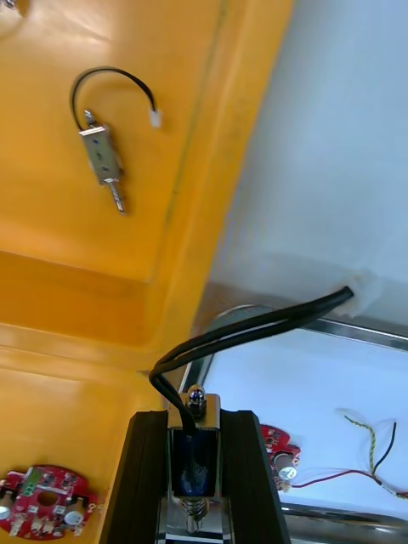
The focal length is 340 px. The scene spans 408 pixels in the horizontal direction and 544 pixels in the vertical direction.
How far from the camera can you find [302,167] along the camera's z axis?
20.9cm

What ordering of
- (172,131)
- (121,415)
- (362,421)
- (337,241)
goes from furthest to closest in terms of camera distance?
(362,421) > (121,415) > (337,241) > (172,131)

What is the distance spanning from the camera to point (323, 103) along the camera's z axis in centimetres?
19.5

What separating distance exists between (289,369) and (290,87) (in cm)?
20.5

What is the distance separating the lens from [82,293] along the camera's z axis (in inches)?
8.06

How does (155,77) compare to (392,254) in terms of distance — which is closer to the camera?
(155,77)

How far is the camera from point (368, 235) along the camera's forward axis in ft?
0.758

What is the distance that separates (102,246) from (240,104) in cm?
13.0

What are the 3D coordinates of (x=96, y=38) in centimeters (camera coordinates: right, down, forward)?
(-5.2, -11.8, 17.4)

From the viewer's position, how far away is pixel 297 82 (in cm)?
19.0

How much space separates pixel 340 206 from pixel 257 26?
134mm

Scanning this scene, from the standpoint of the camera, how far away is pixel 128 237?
0.220m

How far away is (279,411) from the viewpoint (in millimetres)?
290

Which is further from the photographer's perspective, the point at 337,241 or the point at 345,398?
the point at 345,398

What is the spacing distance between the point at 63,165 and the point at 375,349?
0.882 ft

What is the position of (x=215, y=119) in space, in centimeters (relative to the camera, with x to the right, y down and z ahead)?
(0.8, -5.8, 13.5)

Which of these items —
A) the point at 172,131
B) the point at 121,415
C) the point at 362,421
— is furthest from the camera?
the point at 362,421

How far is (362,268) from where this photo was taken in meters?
0.241

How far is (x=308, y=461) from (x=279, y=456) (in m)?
0.040

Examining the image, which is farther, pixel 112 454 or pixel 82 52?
pixel 112 454

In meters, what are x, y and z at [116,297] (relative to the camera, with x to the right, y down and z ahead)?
(-0.050, 0.021, 0.210)

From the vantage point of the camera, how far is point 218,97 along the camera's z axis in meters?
0.137

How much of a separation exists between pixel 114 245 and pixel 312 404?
216mm
